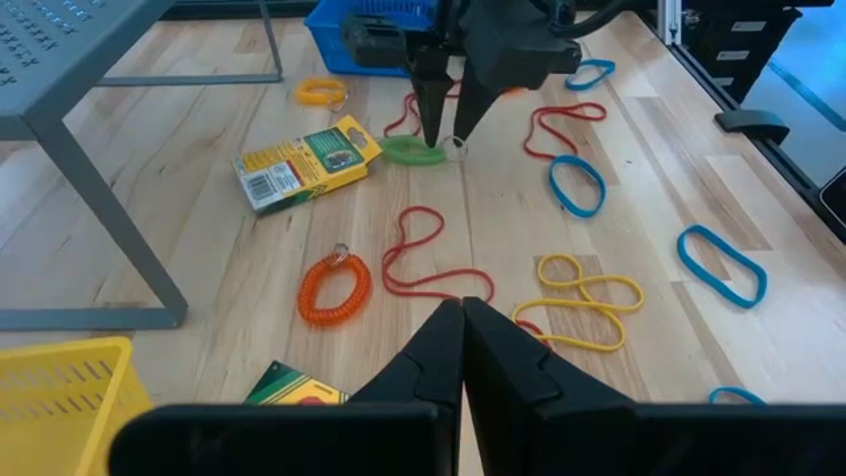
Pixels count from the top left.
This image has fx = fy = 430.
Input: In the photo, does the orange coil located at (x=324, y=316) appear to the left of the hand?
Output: yes
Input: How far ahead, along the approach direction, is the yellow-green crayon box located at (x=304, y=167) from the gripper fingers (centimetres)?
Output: Roughly 26.2 cm.
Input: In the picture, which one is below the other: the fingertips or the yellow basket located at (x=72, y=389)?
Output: In the picture, the yellow basket located at (x=72, y=389) is below the fingertips.
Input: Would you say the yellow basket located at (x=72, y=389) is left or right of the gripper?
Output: Left, no doubt.
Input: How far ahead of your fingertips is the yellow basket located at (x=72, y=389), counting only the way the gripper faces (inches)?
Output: Approx. 3.2 in.
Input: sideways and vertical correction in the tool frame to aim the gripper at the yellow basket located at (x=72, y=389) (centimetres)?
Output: Shift 19.3 cm left and 9.0 cm down.
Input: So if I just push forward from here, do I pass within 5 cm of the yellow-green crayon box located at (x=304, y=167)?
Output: no
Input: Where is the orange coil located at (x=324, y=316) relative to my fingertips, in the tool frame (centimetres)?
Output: It's 7.5 cm left, 8.1 cm down and 14.2 cm forward.
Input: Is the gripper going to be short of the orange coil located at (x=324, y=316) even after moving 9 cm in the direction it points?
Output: yes
